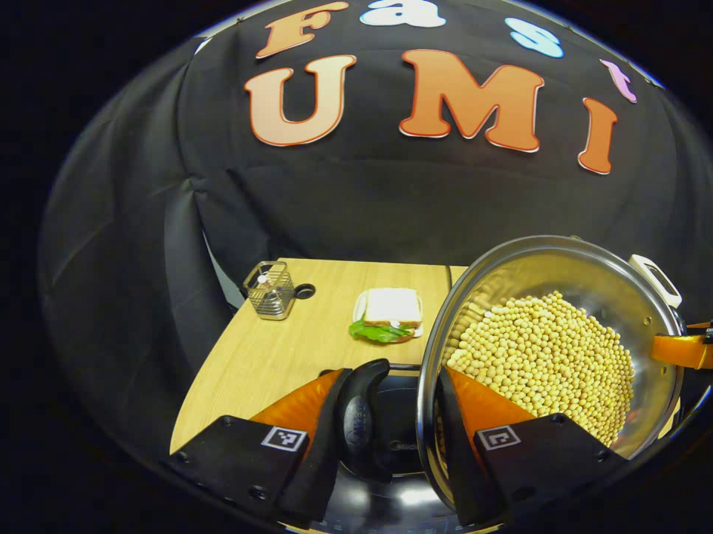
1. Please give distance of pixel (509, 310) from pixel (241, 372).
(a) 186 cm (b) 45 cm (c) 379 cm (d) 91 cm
(b)
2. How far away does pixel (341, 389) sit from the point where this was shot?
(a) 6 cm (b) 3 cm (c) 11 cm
(c)
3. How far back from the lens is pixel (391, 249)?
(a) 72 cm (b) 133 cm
(a)
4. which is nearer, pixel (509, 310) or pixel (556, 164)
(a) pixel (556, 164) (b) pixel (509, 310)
(b)
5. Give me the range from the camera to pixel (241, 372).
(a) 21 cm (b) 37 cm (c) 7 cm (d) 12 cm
(b)
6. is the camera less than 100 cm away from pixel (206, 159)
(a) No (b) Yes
(b)
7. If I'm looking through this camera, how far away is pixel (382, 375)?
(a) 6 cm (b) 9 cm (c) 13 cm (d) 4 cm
(c)
